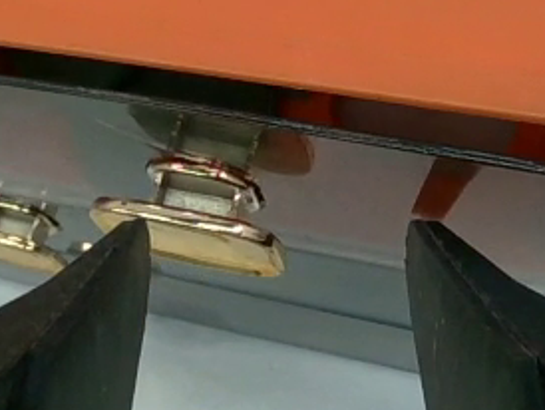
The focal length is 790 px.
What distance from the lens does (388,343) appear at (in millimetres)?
296

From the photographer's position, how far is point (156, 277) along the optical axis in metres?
0.294

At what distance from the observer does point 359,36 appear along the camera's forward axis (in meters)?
0.132

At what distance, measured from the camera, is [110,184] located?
0.183 metres

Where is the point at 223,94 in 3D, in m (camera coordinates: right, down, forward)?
(-0.009, -0.020, 0.139)

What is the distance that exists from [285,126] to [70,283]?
0.147 feet

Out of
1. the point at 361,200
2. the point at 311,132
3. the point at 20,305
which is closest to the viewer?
the point at 20,305

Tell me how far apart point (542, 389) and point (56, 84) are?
0.104m

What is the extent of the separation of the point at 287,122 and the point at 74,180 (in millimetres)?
73

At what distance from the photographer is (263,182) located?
0.159 metres

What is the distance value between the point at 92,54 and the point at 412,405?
0.789ft

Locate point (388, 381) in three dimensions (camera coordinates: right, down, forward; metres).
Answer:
(0.049, 0.073, 0.337)

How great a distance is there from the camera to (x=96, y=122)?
0.151m

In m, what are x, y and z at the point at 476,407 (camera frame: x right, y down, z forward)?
(0.024, 0.024, 0.096)

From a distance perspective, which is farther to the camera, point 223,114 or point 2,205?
point 2,205

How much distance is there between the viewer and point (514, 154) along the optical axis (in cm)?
13.2

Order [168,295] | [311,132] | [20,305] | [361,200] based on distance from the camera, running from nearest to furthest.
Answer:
[20,305] → [311,132] → [361,200] → [168,295]

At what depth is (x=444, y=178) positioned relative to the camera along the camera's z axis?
137mm

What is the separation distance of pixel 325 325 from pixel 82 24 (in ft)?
0.593

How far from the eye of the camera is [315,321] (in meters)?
0.295

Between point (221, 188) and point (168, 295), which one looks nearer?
point (221, 188)
